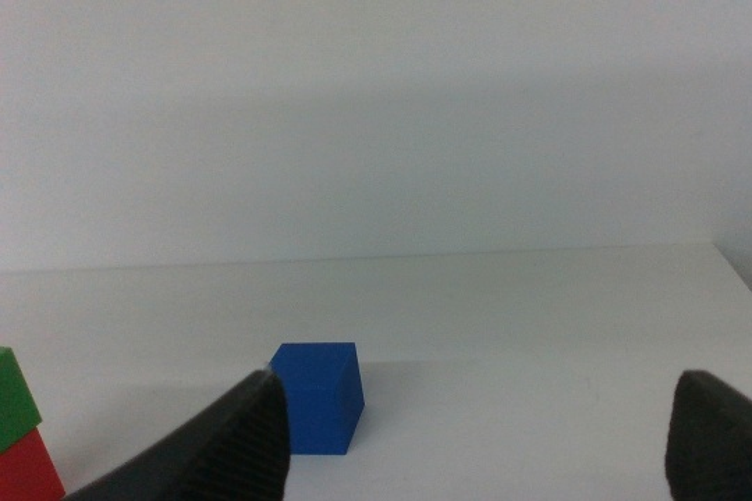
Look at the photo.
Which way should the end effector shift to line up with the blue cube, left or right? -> Left
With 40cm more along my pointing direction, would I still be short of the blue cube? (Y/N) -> N
